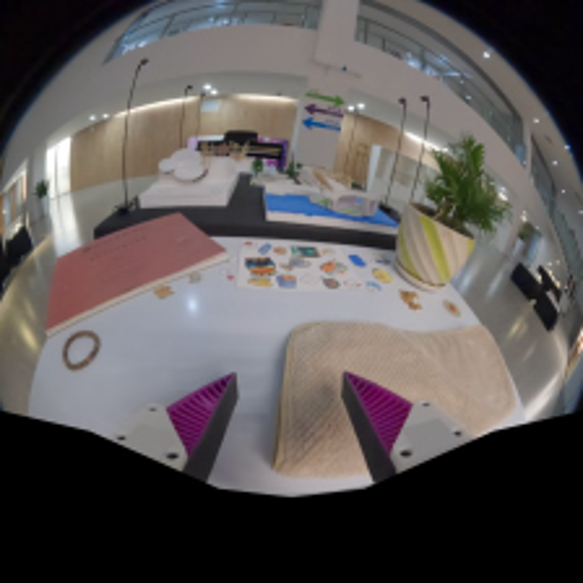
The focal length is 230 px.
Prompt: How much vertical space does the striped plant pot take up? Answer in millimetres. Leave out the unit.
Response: 145

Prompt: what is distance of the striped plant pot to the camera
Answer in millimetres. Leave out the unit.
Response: 367

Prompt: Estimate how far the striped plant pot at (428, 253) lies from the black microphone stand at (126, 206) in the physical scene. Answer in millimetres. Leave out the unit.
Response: 874

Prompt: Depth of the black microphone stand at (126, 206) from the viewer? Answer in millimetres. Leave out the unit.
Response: 580

